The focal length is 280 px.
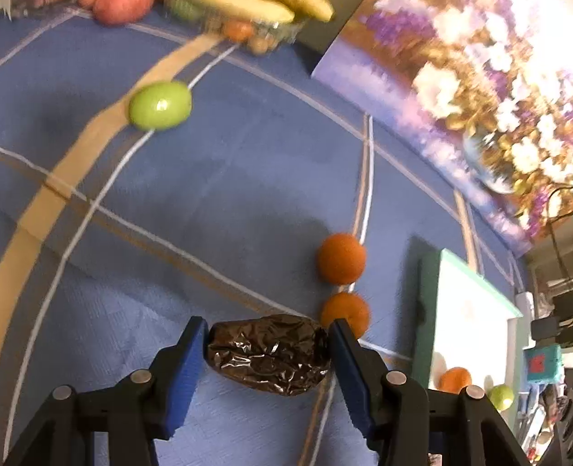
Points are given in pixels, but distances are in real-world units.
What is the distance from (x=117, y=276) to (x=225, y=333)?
0.284 feet

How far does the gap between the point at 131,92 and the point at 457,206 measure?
456mm

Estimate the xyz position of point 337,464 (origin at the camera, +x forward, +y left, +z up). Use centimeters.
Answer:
(15.7, -4.4, -17.4)

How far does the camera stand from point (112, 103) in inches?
7.16

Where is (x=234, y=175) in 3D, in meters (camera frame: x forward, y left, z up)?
(0.210, 0.039, 0.045)

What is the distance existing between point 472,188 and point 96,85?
21.12 inches

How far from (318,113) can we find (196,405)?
0.30 meters

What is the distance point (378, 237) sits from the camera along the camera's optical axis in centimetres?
25.9

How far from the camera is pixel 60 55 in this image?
0.17 metres

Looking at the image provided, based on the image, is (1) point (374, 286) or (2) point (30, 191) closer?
(2) point (30, 191)

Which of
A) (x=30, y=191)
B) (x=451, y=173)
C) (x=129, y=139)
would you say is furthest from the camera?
(x=451, y=173)

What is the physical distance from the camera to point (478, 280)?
290 millimetres

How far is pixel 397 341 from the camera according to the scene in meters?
0.23

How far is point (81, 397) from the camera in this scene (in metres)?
0.06

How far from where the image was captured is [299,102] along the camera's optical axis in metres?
0.29

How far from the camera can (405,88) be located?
31.7cm

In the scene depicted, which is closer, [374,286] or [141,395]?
[141,395]

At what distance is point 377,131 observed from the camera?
345mm

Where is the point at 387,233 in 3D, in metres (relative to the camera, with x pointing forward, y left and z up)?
(0.267, -0.101, 0.000)

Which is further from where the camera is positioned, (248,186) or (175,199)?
(248,186)

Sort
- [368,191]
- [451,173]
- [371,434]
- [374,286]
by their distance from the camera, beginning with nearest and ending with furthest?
[371,434] < [374,286] < [368,191] < [451,173]

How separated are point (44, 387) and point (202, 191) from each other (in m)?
0.17

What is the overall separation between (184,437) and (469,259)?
39.1 cm
